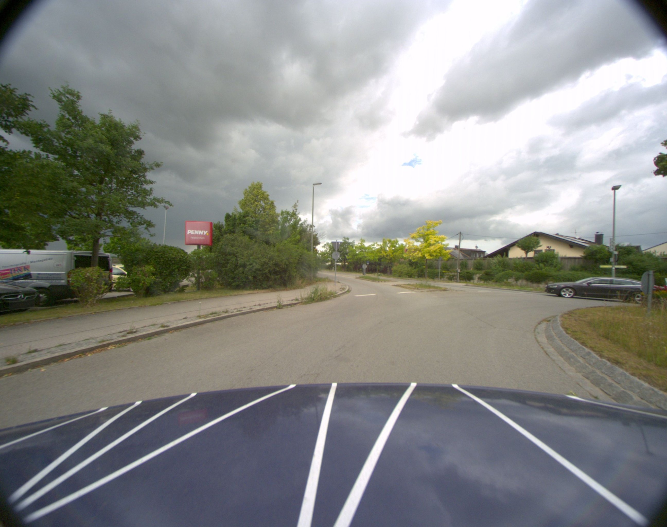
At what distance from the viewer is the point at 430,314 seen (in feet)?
28.9

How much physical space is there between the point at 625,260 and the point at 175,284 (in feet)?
107

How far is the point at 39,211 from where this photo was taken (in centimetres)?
641

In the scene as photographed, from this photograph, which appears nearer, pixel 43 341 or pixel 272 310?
pixel 43 341

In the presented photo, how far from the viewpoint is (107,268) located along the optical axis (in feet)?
34.9

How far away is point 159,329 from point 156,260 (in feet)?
19.2

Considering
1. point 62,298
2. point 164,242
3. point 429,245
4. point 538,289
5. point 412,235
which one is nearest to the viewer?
point 62,298

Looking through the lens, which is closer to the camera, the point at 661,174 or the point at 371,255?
the point at 661,174

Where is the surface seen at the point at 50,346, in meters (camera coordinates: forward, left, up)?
(4.43, 5.38, -1.51)

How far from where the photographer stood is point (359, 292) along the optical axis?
53.3ft

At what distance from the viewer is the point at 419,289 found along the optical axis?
1779 cm

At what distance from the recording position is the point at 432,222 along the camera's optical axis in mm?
28319

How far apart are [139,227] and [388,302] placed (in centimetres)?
1161

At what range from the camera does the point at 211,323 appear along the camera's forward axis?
6.42m

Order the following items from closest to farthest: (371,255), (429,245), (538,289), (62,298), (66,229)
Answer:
(66,229) < (62,298) < (538,289) < (429,245) < (371,255)

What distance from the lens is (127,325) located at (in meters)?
5.85

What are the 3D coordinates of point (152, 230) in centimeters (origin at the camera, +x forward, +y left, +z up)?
(990, 769, 148)

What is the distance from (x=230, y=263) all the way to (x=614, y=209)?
2816cm

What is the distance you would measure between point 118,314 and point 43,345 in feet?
8.33

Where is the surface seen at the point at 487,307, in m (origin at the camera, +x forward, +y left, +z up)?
(10.60, -6.92, -1.89)

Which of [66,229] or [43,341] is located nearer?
[43,341]

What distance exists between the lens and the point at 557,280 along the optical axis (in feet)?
70.2

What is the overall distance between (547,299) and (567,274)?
10858mm
